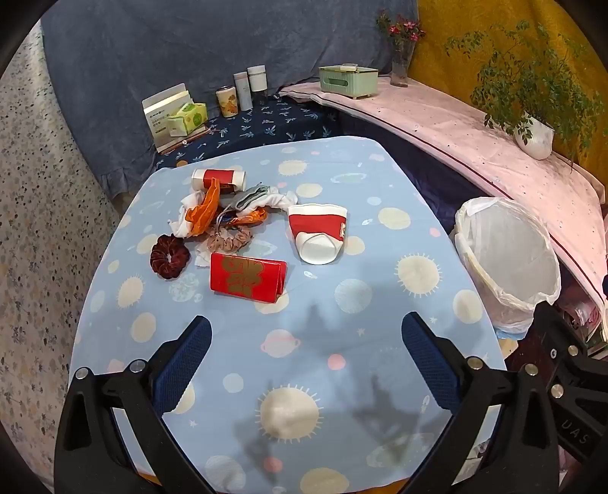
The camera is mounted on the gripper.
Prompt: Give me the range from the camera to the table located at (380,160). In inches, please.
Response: 18.8 in

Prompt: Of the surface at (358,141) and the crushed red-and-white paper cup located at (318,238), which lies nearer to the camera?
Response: the crushed red-and-white paper cup located at (318,238)

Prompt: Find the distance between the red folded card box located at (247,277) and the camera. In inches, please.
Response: 10.8 in

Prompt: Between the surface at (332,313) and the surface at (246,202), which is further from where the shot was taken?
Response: the surface at (246,202)

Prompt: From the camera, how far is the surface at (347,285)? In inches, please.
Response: 11.3 in

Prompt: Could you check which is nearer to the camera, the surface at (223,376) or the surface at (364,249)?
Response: the surface at (223,376)

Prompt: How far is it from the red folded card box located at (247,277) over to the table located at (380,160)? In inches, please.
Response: 15.3 in

